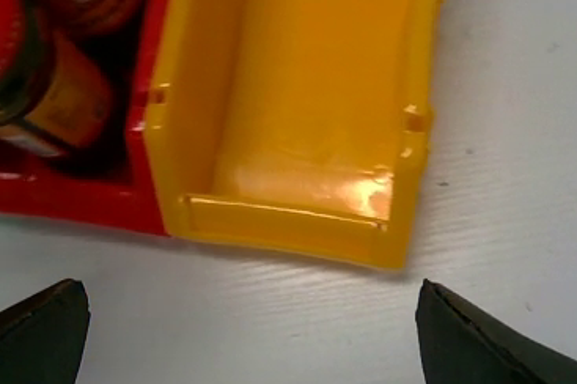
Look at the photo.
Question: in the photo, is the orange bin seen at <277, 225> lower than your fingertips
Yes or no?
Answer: no

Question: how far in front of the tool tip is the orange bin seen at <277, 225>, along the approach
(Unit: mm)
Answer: 105

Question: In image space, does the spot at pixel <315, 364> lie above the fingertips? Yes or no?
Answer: no

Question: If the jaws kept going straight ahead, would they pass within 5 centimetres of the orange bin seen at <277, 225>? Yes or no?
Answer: no

